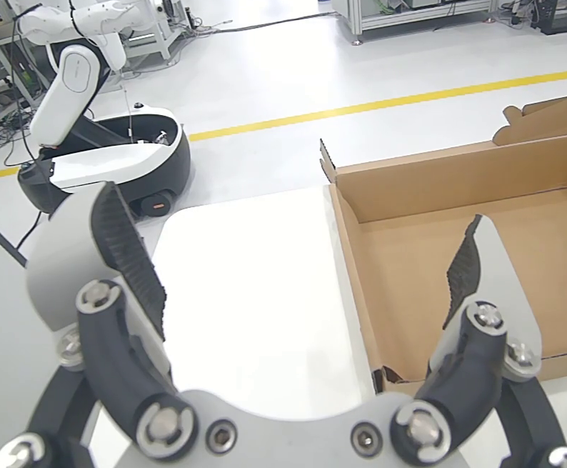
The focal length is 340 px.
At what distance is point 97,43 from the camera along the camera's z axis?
1241 mm

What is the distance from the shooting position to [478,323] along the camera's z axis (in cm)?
8.3

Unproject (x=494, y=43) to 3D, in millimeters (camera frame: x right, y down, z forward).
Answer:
(1555, -1395, 2291)

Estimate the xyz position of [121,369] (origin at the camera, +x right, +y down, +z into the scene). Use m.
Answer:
(-0.034, 0.028, 0.074)

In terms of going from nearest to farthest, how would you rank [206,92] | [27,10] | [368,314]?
[368,314] < [27,10] < [206,92]

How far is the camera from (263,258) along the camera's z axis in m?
0.41

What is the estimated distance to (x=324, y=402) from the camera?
0.958ft

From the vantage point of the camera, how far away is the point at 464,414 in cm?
6.9

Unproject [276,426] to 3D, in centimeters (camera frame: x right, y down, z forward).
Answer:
(-0.1, 3.5, 6.5)

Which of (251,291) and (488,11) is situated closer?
(251,291)

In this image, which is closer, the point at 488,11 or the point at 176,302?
the point at 176,302

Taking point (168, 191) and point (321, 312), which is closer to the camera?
point (321, 312)

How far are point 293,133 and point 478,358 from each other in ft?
6.49

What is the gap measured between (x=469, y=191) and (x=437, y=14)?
2.94m

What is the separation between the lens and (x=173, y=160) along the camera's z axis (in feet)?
5.15

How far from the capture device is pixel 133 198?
60.77 inches

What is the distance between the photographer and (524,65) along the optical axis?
2.02m

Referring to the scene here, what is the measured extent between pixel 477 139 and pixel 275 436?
1887mm

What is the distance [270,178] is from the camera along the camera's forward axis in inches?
68.05

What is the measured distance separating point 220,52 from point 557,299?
3.57 meters

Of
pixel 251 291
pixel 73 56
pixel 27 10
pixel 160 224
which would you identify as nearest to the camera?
pixel 251 291

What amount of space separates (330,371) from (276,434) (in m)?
0.26

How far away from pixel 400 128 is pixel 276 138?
0.70 m
